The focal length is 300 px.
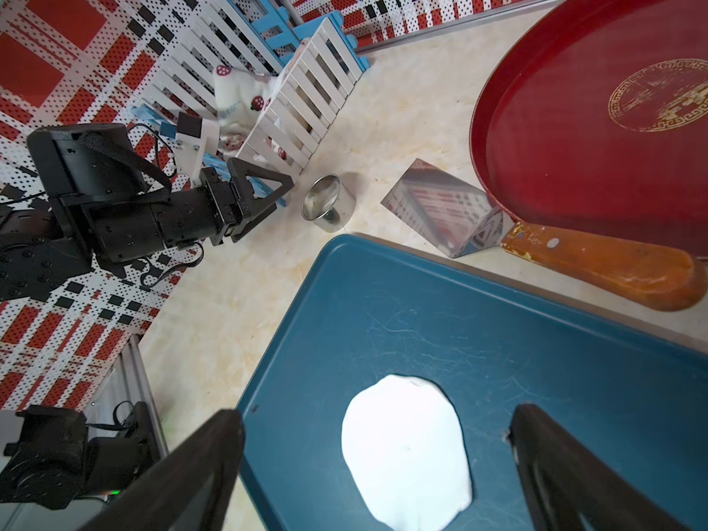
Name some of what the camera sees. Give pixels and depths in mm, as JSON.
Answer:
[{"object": "dough", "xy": [404, 450], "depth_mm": 234}]

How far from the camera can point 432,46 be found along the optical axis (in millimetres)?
460

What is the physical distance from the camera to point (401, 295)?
11.88 inches

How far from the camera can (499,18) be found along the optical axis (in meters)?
0.39

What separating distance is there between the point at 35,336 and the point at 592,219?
88.8 centimetres

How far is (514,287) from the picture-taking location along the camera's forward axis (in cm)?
23.1

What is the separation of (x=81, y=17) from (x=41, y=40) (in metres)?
0.07

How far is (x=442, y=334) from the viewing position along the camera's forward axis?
26.0cm

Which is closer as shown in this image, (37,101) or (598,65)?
(598,65)

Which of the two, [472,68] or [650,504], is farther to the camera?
[472,68]

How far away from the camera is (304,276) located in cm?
41.6

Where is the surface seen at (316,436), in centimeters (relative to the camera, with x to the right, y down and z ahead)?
(-3.6, 15.5, 29.4)

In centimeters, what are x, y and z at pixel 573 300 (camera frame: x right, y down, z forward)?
(16.5, 2.4, 21.4)

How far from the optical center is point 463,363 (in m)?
0.24

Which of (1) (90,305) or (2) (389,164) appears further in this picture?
(1) (90,305)

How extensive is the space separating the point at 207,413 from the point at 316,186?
1.079ft

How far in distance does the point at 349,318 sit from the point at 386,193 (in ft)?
0.52

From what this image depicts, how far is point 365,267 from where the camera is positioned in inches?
13.71
